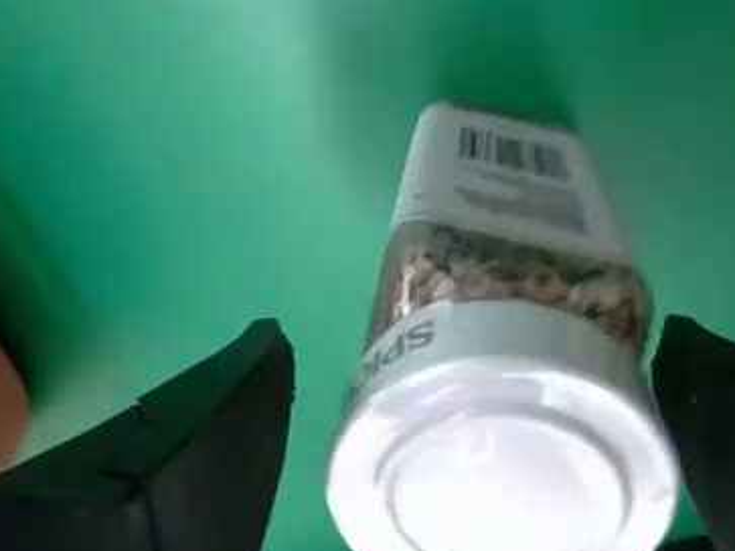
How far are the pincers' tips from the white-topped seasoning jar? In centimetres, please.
3.4 cm

